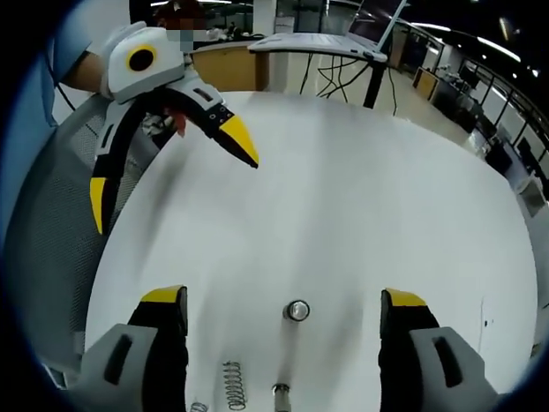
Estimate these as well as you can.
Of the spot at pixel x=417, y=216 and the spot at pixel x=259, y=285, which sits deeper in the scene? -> the spot at pixel x=417, y=216
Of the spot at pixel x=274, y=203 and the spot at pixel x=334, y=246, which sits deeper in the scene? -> the spot at pixel x=274, y=203
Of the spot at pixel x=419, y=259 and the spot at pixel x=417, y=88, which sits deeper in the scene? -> the spot at pixel x=417, y=88
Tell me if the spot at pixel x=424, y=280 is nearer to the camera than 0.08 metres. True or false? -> false
